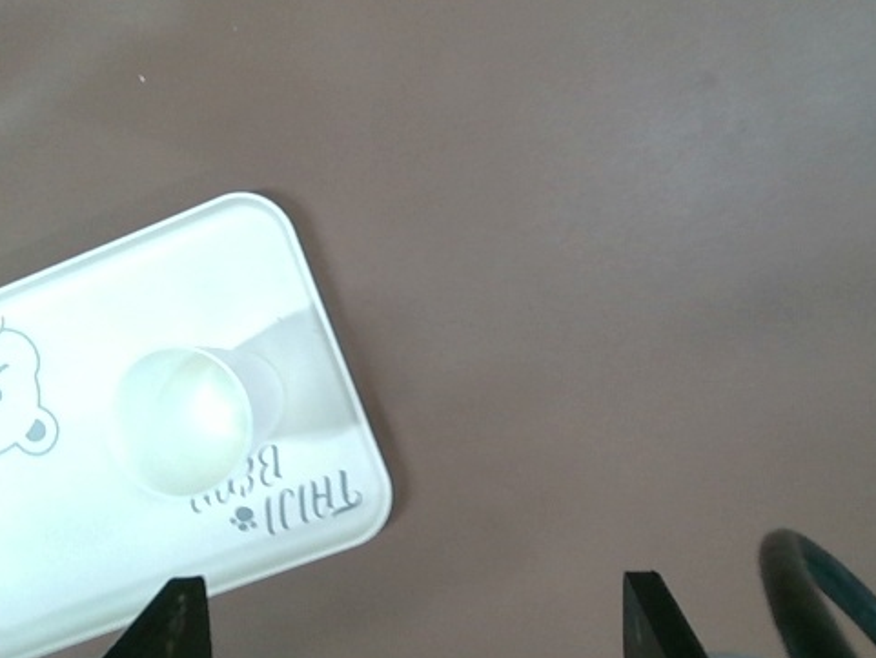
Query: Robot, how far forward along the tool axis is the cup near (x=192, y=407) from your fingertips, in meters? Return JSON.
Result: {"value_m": 0.257}
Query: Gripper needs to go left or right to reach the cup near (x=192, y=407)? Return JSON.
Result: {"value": "left"}
